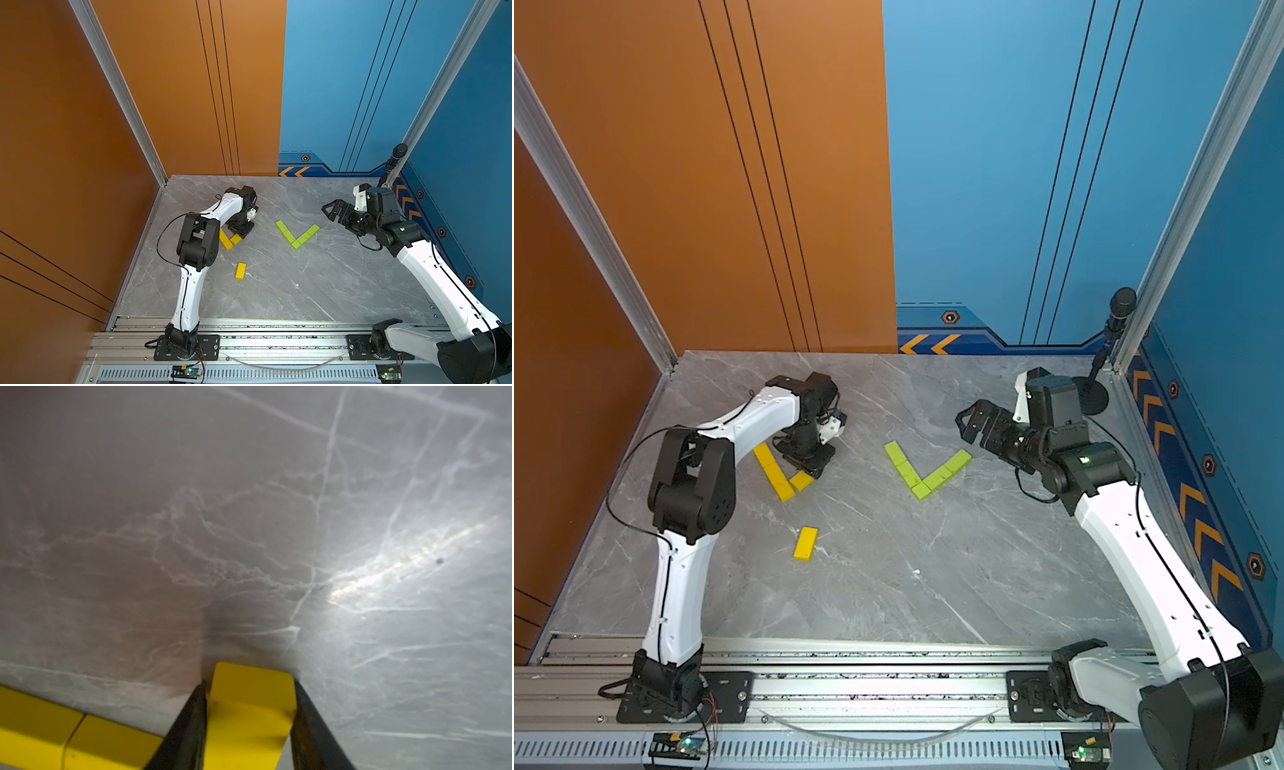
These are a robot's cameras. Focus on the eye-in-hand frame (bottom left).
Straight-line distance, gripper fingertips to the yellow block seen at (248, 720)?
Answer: Approx. 12 mm.
